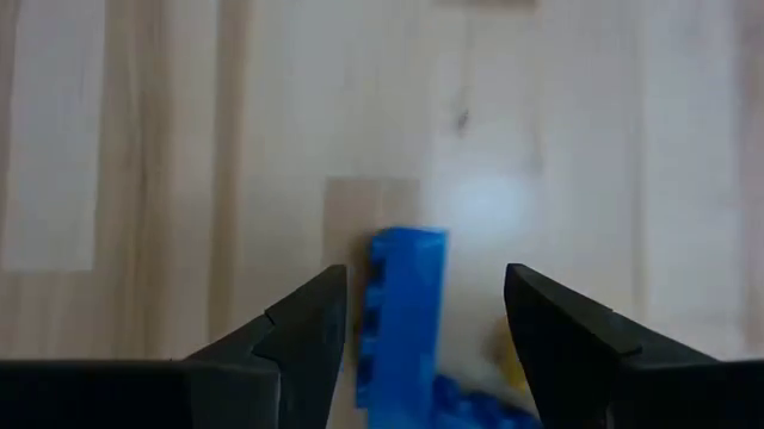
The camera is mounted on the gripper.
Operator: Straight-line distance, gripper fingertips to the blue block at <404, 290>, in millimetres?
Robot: 15
